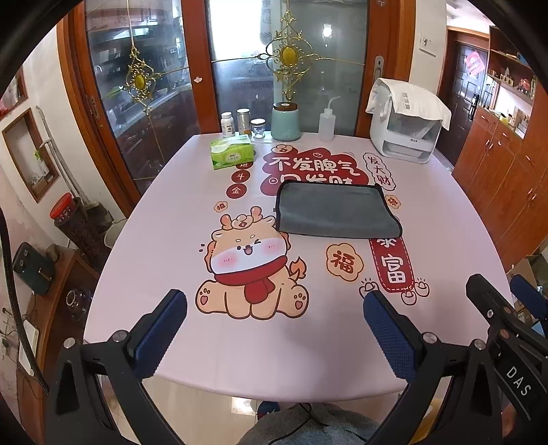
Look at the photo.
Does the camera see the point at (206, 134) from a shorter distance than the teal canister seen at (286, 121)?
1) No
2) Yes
1)
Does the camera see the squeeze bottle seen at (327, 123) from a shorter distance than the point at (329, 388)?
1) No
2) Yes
1)
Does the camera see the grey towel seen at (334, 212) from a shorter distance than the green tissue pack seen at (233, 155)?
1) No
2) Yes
2)
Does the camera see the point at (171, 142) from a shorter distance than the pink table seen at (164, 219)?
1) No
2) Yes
1)
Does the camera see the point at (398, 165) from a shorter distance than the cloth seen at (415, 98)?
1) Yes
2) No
2)
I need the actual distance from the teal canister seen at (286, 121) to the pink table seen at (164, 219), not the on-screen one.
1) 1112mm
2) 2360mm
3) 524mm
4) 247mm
3)
